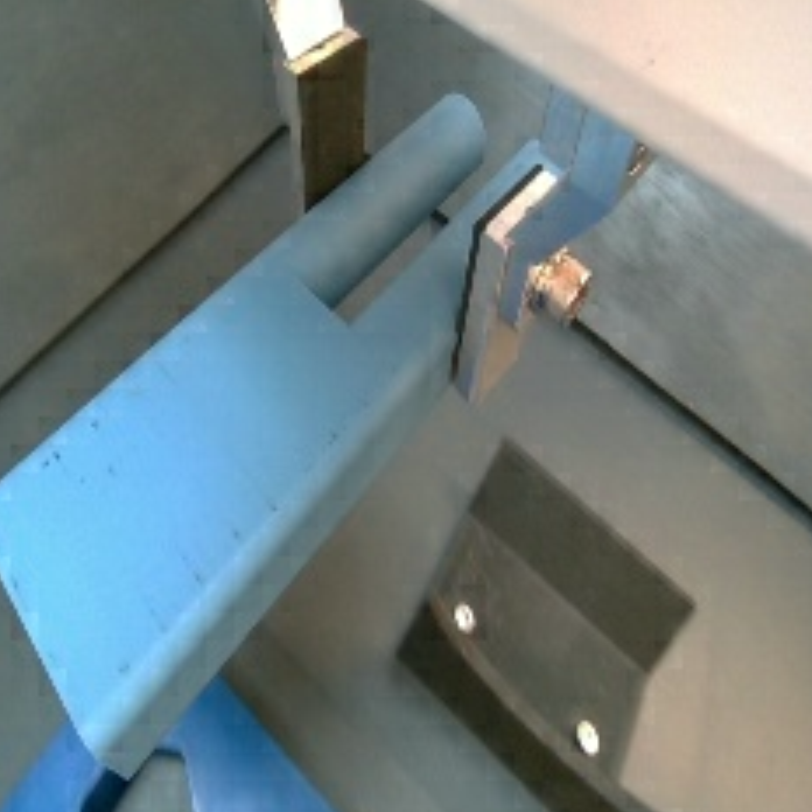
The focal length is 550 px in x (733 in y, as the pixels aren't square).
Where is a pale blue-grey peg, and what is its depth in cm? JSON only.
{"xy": [229, 467], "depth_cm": 11.5}
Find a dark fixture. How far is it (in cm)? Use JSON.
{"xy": [561, 659], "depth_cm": 29.7}
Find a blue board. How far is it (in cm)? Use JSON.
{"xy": [260, 796], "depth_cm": 21.6}
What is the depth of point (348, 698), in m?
0.28
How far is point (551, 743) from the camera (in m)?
0.23
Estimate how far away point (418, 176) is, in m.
0.17
